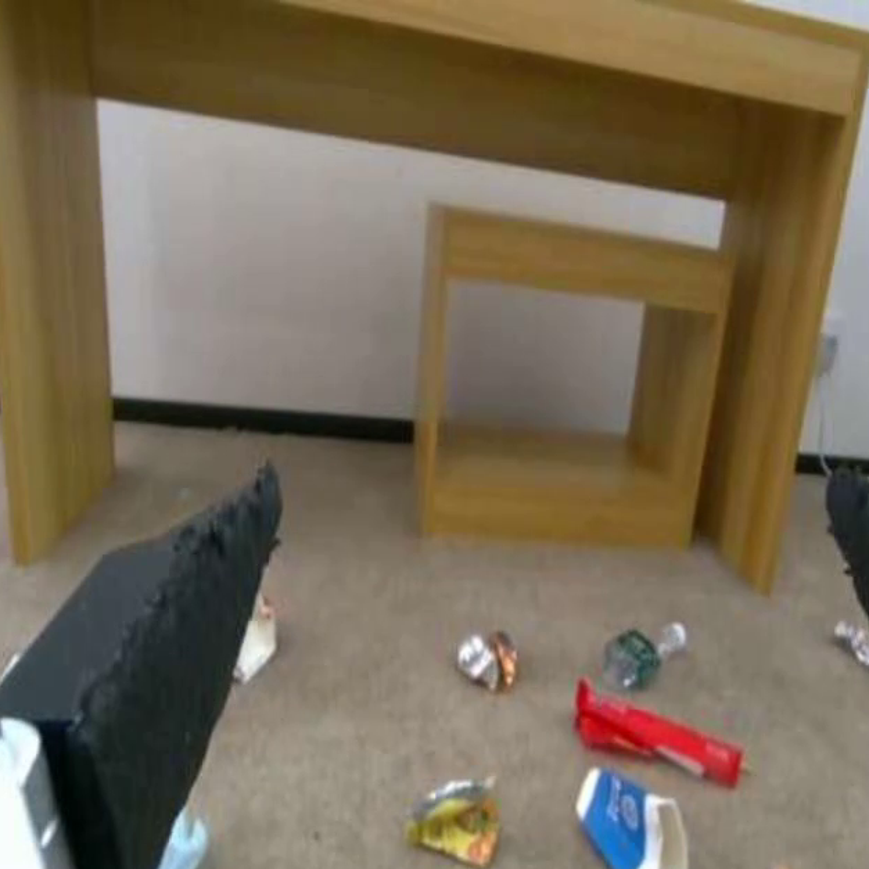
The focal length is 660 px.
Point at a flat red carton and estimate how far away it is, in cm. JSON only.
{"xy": [654, 733], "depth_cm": 85.0}
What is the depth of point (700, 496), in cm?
150.0
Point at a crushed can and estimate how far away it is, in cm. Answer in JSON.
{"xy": [489, 659], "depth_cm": 93.8}
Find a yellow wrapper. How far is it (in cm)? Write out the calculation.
Position in the image: (455, 821)
Edges: (405, 827), (497, 823)
Size in pixels = √((497 - 405)² + (827 - 823)²) = 92 px
True size ≈ 9.9 cm
Depth = focal length · true size / size in pixels = 660 · 9.9 / 92 = 71.0 cm
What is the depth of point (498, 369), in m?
1.72
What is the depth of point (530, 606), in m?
1.14
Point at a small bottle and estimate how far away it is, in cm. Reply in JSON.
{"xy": [638, 654], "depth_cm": 97.8}
